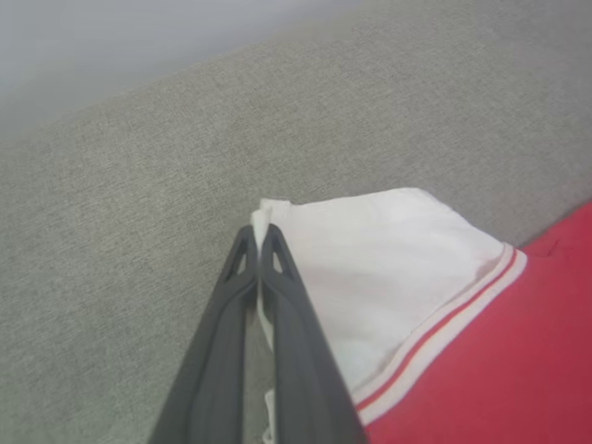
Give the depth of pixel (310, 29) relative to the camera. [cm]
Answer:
The z-distance from the camera to pixel (310, 29) is 25.9 centimeters.
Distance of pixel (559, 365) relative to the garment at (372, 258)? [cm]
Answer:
The vector from the garment at (372, 258) to pixel (559, 365) has a length of 12.6 centimeters.
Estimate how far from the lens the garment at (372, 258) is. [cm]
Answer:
From where the picture was taken, the garment at (372, 258) is about 16.7 centimeters away.
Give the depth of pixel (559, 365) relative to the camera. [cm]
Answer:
The distance between the camera and pixel (559, 365) comes out to 17.9 centimeters.
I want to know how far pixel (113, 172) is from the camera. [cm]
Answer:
The distance from the camera to pixel (113, 172) is 19.5 centimeters.
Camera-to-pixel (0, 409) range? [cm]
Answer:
The distance between the lens and pixel (0, 409) is 14.1 centimeters.
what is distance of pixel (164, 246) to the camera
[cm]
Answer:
Along the camera's viewing axis, pixel (164, 246) is 17.9 centimeters out.
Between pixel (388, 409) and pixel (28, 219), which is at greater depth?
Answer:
Of pixel (388, 409) and pixel (28, 219), the one farther from the camera is pixel (28, 219).
